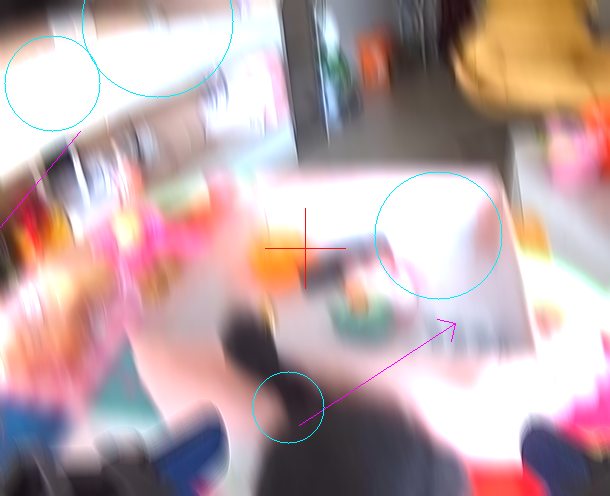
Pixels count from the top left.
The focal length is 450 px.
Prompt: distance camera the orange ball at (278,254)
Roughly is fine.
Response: Approx. 35 cm

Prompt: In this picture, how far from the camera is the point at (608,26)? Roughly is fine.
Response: Approx. 345 cm

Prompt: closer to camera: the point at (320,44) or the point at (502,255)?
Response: The point at (502,255)

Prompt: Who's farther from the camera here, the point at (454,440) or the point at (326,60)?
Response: The point at (326,60)

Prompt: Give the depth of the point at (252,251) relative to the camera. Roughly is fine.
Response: Approx. 35 cm

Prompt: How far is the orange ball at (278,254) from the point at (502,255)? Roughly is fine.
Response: Approx. 16 cm

